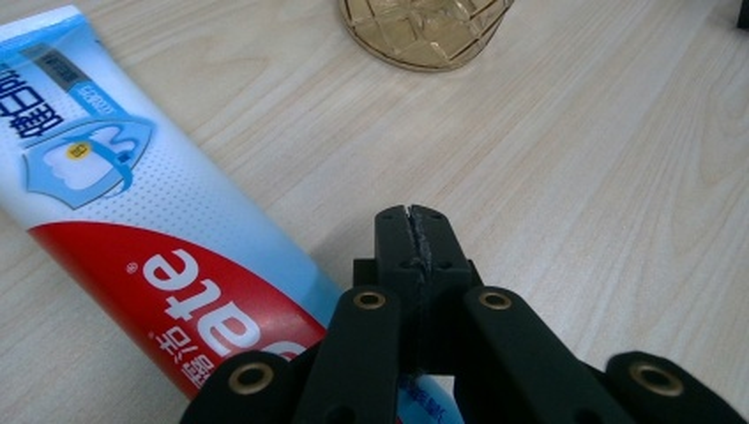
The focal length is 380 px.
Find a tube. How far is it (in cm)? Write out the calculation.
Location: (133, 230)
Edge pixels: (68, 269), (197, 148)
Size in pixels = √((197 − 68)² + (269 − 148)²) = 177 px
True size ≈ 4.2 cm
Distance = focal length × true size ÷ size in pixels = 380 × 4.2 ÷ 177 = 9.0 cm
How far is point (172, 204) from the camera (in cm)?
9.4
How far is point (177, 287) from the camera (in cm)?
8.5
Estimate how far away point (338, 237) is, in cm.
12.5
